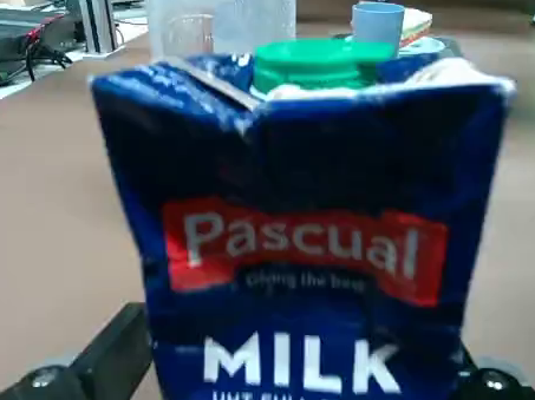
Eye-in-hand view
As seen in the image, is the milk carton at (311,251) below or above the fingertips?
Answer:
Above.
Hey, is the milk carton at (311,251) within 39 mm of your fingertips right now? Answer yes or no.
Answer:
No.
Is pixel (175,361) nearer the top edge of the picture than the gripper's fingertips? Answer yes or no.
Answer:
No.
